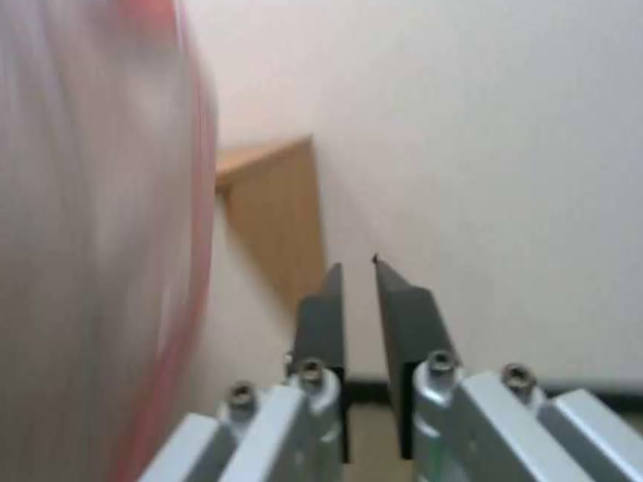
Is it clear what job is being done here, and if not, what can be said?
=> unclear; nothing is visibly gripped
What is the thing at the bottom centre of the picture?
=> a two-fingered gripper
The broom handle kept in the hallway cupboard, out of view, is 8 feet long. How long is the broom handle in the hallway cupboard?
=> 8 feet
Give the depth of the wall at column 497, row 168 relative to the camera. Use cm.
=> 62.3
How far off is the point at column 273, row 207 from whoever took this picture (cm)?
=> 52.6
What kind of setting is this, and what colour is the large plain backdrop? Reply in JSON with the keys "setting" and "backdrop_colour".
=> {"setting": "indoors", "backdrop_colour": "off-white"}
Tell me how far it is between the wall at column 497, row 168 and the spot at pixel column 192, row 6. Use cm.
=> 61.4
